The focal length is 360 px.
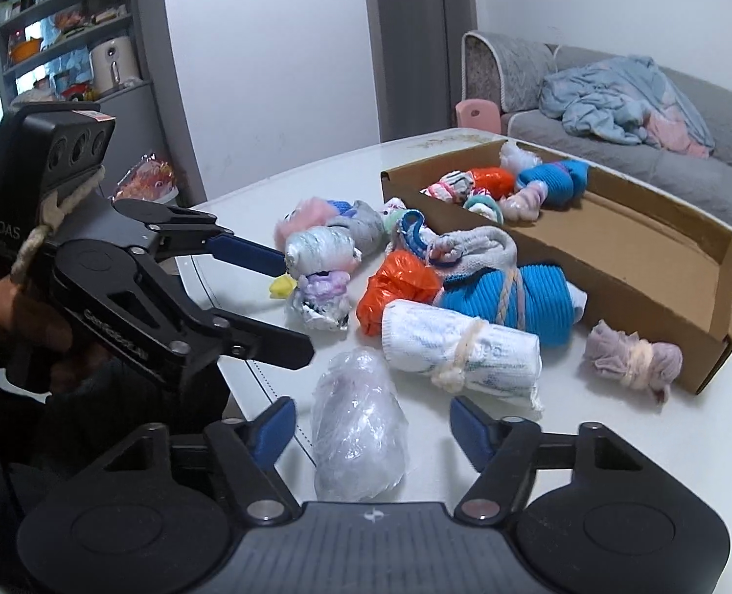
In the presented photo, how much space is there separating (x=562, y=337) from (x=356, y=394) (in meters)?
0.12

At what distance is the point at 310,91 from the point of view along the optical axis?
128.0 centimetres

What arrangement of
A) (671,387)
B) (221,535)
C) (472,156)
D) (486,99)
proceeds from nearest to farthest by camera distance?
1. (221,535)
2. (671,387)
3. (472,156)
4. (486,99)

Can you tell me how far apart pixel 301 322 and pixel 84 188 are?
0.17 m

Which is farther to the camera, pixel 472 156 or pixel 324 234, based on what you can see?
pixel 472 156

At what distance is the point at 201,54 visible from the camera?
0.95m

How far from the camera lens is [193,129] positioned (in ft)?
3.50

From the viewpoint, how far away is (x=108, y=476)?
2.08 inches

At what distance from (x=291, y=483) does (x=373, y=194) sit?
349 millimetres

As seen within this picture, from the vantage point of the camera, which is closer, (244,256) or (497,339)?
(497,339)

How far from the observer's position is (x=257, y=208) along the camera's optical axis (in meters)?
0.44

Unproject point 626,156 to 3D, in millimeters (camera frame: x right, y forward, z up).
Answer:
(861, 915, 488)

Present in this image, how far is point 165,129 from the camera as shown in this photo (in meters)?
1.41

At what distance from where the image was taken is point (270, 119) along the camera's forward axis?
1234mm

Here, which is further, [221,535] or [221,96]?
[221,96]

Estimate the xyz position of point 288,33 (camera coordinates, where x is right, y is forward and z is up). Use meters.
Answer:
(-0.296, 1.095, 1.017)

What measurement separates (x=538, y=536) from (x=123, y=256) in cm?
18.2

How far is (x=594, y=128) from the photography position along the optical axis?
966mm

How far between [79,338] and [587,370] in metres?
0.28

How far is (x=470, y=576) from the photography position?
0.116 feet

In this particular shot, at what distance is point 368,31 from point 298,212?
4.890ft

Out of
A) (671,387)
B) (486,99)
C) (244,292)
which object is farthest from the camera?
(486,99)

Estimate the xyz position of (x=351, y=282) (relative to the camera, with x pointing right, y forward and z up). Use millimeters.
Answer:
(-12, 279, 11)
